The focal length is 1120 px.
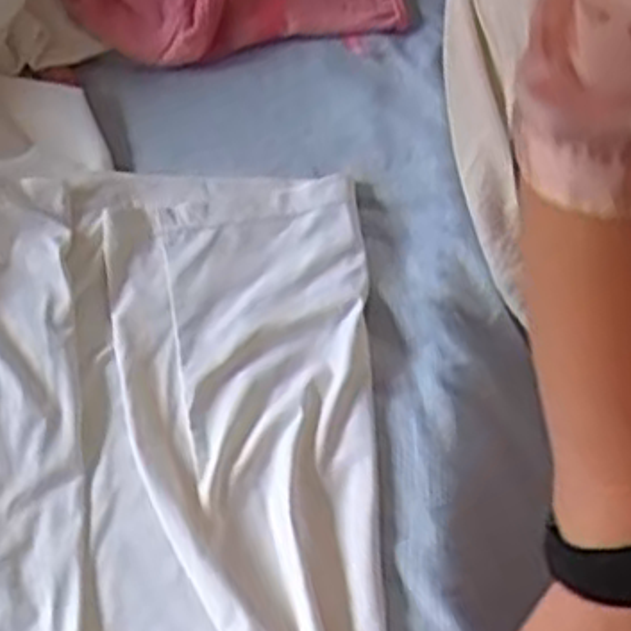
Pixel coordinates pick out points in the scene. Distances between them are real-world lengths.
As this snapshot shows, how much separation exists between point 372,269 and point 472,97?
0.110m

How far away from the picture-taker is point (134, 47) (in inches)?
27.24

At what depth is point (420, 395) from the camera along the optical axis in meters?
0.603

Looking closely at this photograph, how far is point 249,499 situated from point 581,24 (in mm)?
304

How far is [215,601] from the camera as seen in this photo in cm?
53.6

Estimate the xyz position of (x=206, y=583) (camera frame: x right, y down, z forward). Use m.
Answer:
(-0.053, 0.130, 0.543)

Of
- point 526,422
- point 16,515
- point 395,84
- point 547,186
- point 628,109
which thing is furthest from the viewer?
point 395,84

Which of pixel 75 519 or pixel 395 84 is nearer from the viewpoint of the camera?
pixel 75 519

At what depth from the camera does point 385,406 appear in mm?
597

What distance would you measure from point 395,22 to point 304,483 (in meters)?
0.322

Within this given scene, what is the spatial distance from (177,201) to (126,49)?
4.45 inches

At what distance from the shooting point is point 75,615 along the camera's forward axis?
0.544m

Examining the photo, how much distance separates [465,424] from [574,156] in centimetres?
24.2

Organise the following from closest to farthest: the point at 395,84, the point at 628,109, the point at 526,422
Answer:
the point at 628,109, the point at 526,422, the point at 395,84

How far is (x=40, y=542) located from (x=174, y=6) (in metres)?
0.336

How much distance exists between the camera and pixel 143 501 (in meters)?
0.569

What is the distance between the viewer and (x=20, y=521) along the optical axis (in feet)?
1.855

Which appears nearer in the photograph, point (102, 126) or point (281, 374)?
point (281, 374)

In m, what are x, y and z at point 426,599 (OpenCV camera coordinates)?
(0.053, 0.136, 0.545)

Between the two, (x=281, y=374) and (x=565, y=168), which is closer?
(x=565, y=168)

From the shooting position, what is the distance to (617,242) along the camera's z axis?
0.416 metres

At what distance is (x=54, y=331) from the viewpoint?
1.997 feet

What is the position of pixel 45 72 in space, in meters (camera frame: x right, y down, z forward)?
(-0.169, -0.153, 0.691)
